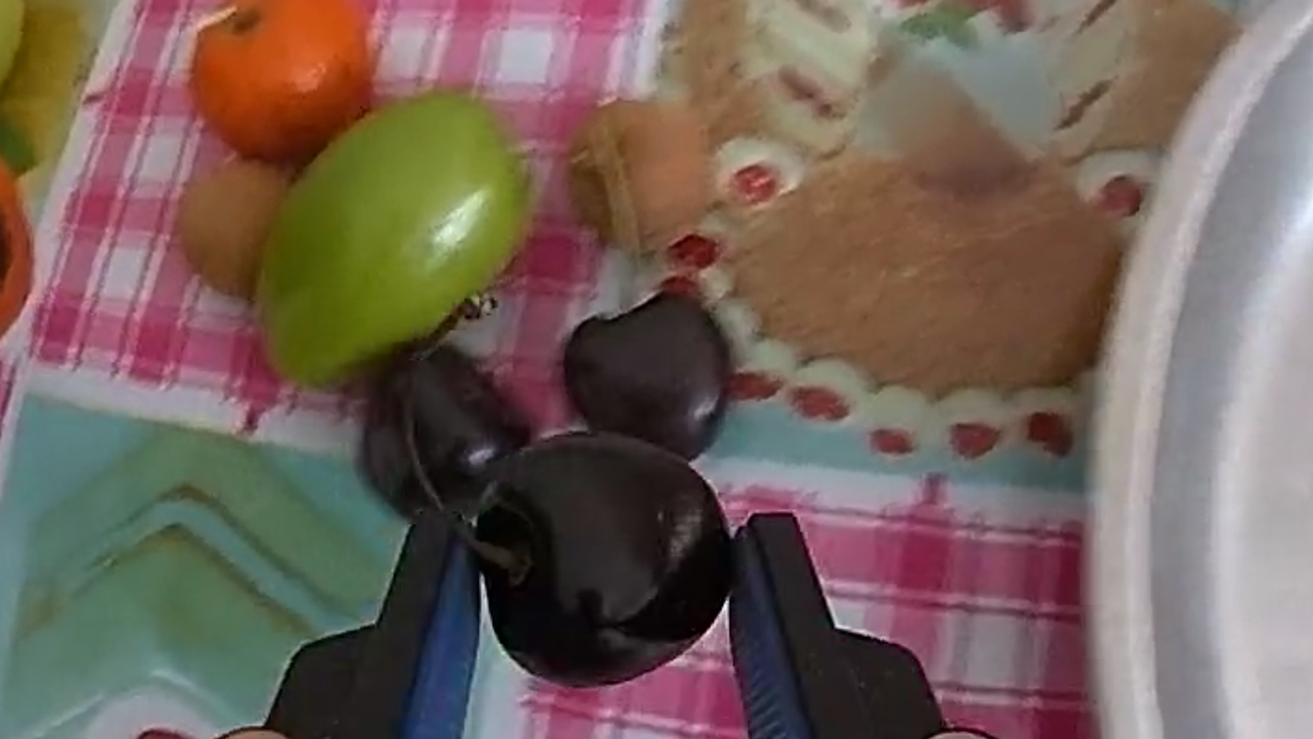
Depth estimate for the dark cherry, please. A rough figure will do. approximately 4 in
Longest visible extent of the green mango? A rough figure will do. approximately 2 in
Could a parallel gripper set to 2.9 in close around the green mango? yes
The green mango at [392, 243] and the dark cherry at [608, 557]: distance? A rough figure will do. approximately 3 in
